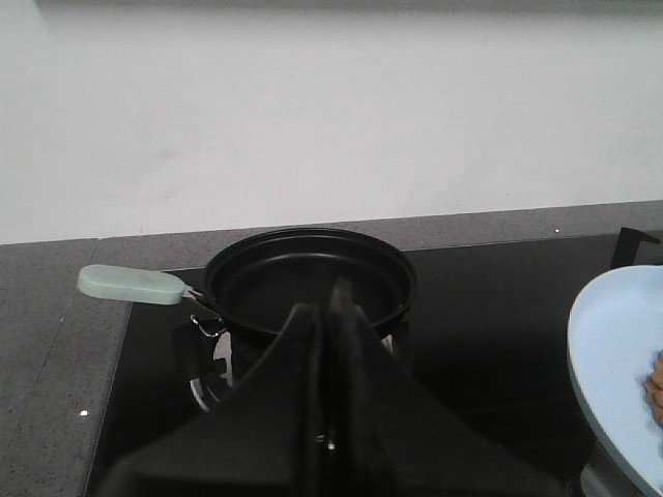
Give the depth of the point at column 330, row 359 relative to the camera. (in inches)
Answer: About 4.3 inches
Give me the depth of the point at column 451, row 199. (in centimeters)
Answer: About 71.9 centimeters
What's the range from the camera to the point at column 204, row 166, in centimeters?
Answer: About 62.0 centimeters
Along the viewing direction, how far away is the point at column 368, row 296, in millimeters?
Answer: About 414 millimeters
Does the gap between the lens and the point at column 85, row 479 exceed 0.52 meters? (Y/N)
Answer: N
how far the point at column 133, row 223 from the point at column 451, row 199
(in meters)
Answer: About 0.425 meters
